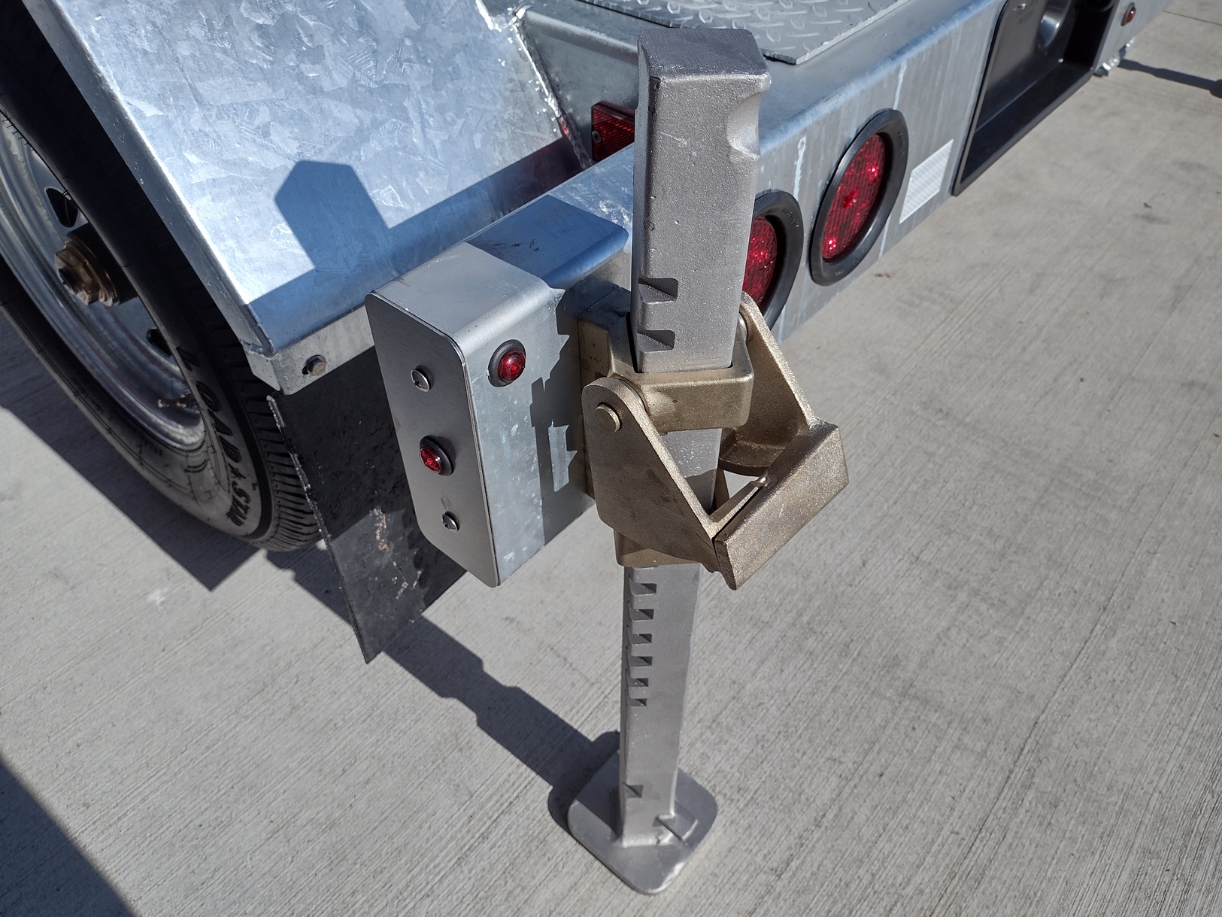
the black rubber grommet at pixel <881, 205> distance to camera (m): 1.3
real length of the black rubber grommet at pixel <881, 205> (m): 0.2
